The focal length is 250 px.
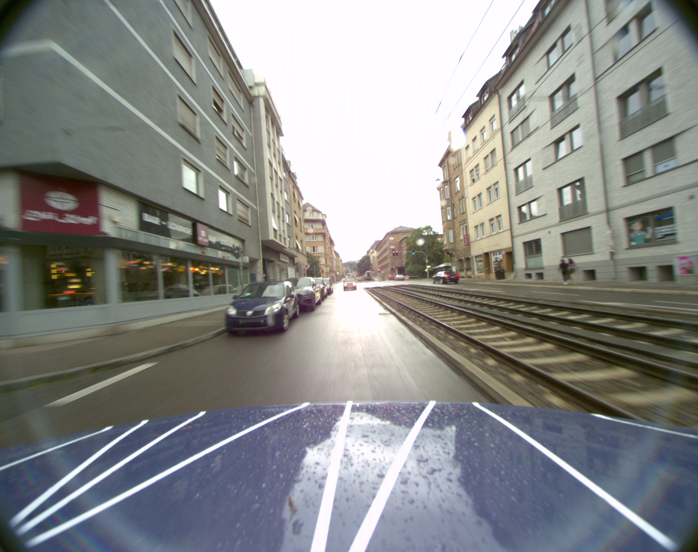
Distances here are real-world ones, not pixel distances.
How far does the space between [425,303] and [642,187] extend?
43.5ft

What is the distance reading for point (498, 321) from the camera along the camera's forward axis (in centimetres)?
758

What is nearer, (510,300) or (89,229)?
(89,229)

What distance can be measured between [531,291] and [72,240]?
2088 cm

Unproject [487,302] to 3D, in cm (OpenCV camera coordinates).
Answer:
(687, 116, 1230)

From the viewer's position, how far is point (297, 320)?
385 inches

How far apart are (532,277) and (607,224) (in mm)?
8038

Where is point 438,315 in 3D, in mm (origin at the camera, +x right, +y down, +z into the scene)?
(3518, 1483, 9815)

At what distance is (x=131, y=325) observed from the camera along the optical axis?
7391 millimetres

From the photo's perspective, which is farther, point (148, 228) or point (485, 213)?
point (485, 213)

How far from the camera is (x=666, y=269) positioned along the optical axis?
12.9 m

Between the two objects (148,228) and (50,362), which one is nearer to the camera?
(50,362)

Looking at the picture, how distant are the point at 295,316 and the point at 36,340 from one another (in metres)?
6.54

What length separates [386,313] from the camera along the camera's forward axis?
1084cm

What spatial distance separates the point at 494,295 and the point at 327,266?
59.9m

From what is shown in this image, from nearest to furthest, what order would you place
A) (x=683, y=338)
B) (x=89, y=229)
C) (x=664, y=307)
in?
(x=683, y=338)
(x=89, y=229)
(x=664, y=307)

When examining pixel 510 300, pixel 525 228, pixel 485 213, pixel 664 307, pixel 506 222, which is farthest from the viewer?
pixel 485 213

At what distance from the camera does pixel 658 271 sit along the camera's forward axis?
12.9m

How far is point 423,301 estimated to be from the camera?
13549 mm

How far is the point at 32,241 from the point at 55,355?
2.77 meters

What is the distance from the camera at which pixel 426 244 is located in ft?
228

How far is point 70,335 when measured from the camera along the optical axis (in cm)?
625

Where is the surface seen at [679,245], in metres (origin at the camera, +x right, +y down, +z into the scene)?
(15.97, -1.62, 11.88)
